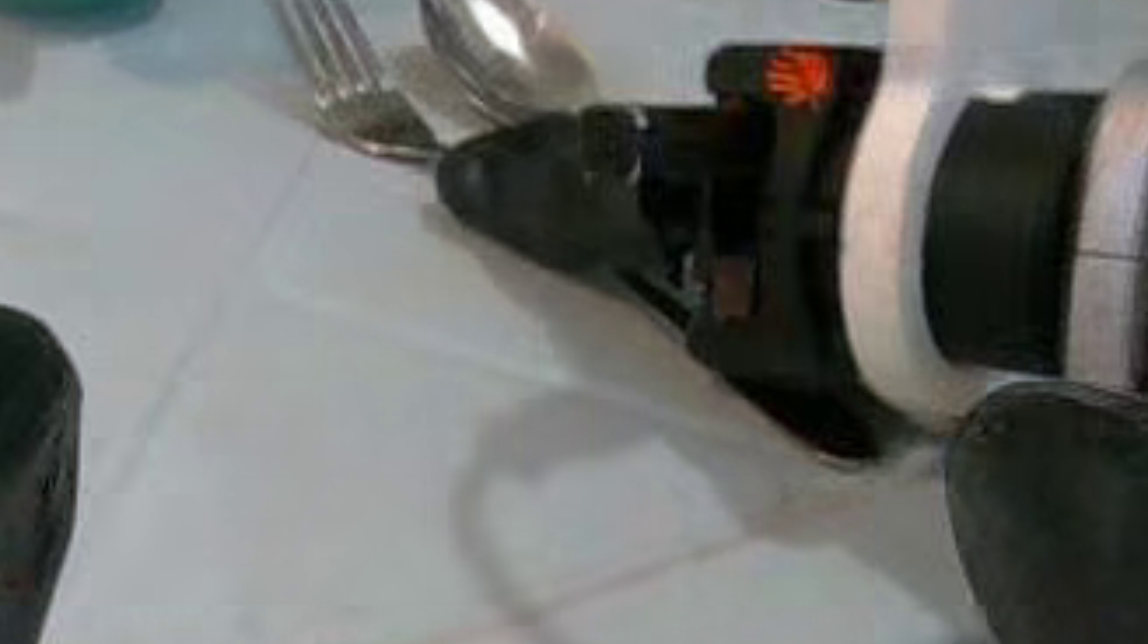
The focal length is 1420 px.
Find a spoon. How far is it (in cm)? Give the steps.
Position in the image: (491, 36)
Endpoints: (462, 83), (536, 9)
Apparent size = sqrt((536 - 462)^2 + (83 - 9)^2) = 105 px
Physical size ≈ 2.6 cm
Depth = focal length * physical size / apparent size = 1420 * 2.6 / 105 = 35.2 cm
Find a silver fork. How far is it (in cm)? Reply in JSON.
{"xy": [362, 106], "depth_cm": 33.5}
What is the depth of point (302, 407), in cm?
24.1
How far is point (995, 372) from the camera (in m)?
0.23
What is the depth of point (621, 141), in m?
0.25
